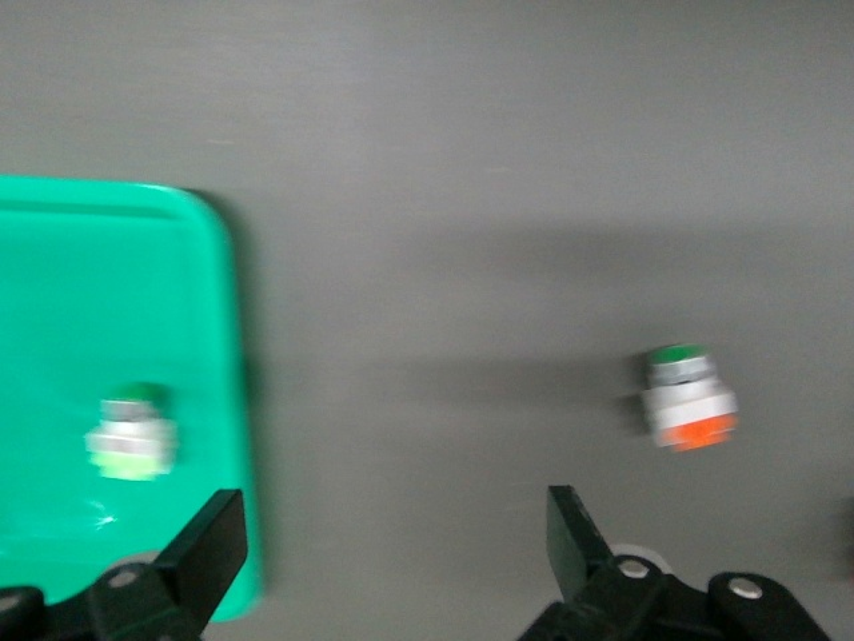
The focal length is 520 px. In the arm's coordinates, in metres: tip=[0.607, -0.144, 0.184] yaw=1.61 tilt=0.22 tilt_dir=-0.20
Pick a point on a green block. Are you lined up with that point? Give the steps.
Green block: pixel (131, 437)
Going straight down, the gripper lands at: (429, 335)
Offset right in the picture: about -0.203 m
Offset up in the picture: about -0.062 m
Picture right, in the arm's axes = (cos(yaw), sin(yaw)) = (cos(1.61), sin(1.61)) = (-0.039, 0.999)
Picture up, in the arm's axes = (-sin(yaw), cos(yaw)) = (-0.999, -0.039)
Move = offset right * picture right + offset up * picture up = -0.203 * (-0.039, 0.999) + (-0.062) * (-0.999, -0.039) = (0.070, -0.200) m
Goal = tip + move = (0.607, -0.144) + (0.070, -0.200) = (0.677, -0.344) m
Distance to move = sqrt(0.070^2 + (-0.200)^2) = 0.212 m
Lined up (within 0.02 m)? 0.212 >= 0.02, so no
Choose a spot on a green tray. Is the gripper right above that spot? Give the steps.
Green tray: pixel (80, 295)
Going straight down, the gripper lands at: (429, 335)
Offset right in the picture: about -0.234 m
Offset up in the picture: about 0.031 m
Picture right, in the arm's axes = (cos(yaw), sin(yaw)) = (cos(1.61), sin(1.61)) = (-0.039, 0.999)
Picture up, in the arm's axes = (-sin(yaw), cos(yaw)) = (-0.999, -0.039)
Move = offset right * picture right + offset up * picture up = -0.234 * (-0.039, 0.999) + 0.031 * (-0.999, -0.039) = (-0.022, -0.235) m
Goal = tip + move = (0.607, -0.144) + (-0.022, -0.235) = (0.585, -0.379) m
Distance to move = sqrt((-0.022)^2 + (-0.235)^2) = 0.236 m
Lined up (within 0.02 m)? 0.236 >= 0.02, so no
